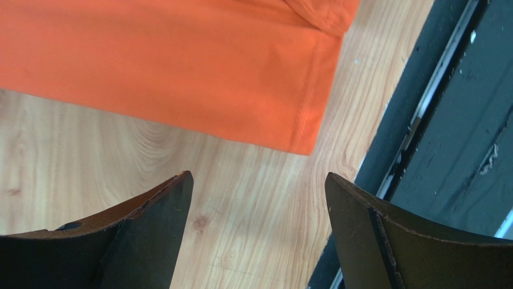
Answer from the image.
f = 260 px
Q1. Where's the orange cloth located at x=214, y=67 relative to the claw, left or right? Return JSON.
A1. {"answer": "left"}

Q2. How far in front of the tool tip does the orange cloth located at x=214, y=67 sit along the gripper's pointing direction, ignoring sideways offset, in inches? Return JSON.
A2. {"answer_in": 3.0}

